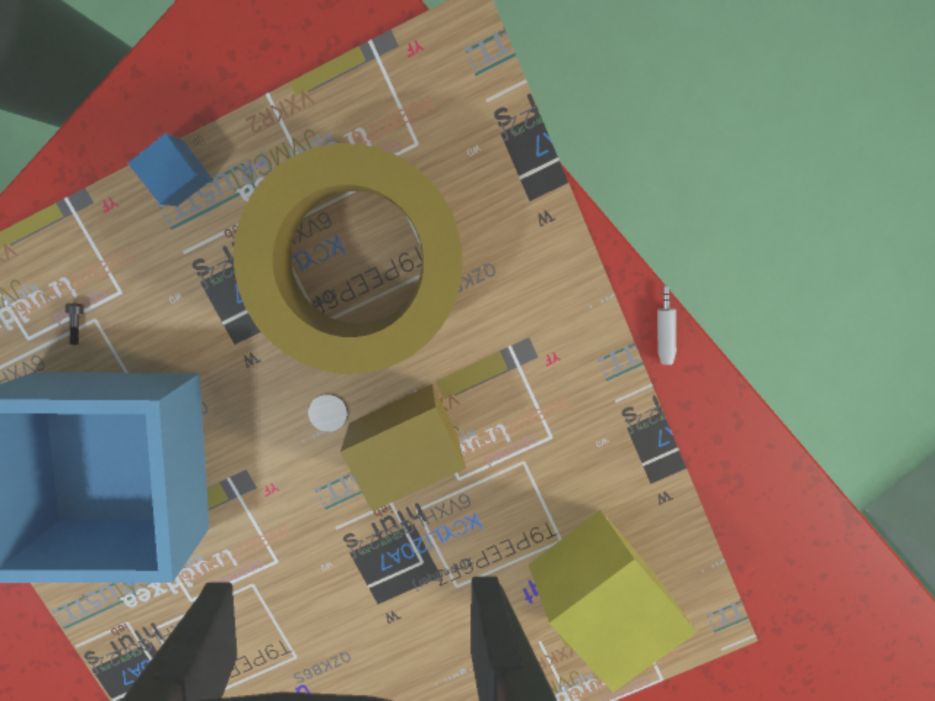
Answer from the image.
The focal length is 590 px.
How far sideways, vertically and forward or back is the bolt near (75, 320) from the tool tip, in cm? Roughly 17.6 centimetres left, 3.1 centimetres up and 23.2 centimetres forward.
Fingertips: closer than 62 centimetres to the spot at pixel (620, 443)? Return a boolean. True
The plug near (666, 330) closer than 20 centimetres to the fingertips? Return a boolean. False
